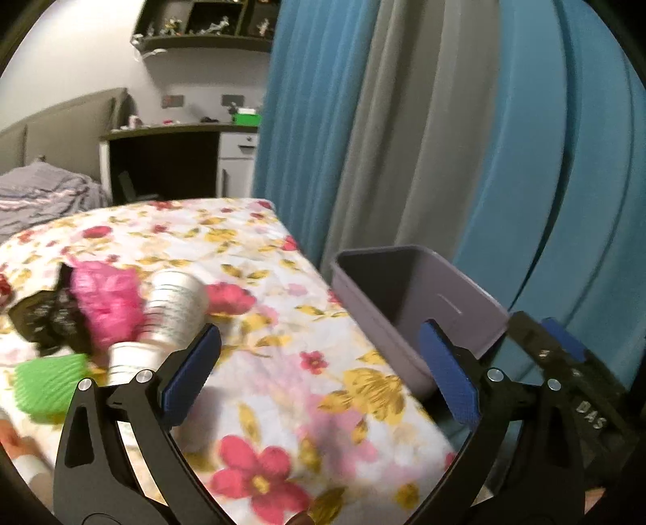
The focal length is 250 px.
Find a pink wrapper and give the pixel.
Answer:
[107, 299]

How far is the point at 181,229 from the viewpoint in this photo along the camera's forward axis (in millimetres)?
411

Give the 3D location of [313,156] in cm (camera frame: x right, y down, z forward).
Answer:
(-2.0, -28.7, 66.2)

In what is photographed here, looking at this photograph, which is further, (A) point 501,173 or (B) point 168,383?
(A) point 501,173

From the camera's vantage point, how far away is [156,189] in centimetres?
128.7

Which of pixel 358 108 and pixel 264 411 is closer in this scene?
pixel 264 411

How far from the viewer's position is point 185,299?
20.1 cm

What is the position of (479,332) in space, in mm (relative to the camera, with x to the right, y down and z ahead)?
(272, 128, 341)

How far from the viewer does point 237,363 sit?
0.706ft

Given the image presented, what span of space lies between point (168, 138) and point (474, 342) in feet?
5.273

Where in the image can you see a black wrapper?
(45, 319)

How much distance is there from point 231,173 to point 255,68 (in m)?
0.954

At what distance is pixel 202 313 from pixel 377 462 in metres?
0.214

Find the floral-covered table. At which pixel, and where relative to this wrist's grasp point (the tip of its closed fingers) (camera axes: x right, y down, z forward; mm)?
(283, 404), offset (-32, 95, 57)

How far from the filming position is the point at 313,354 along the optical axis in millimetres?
244

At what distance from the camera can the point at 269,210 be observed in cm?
55.4

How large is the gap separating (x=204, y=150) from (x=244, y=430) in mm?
1393

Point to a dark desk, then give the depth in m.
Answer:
(170, 162), 1.200 m

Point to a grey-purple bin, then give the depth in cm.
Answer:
[420, 307], 45.9 cm

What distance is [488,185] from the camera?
1.038 ft

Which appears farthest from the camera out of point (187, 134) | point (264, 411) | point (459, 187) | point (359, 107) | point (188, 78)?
point (188, 78)

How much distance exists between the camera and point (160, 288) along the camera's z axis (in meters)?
0.195
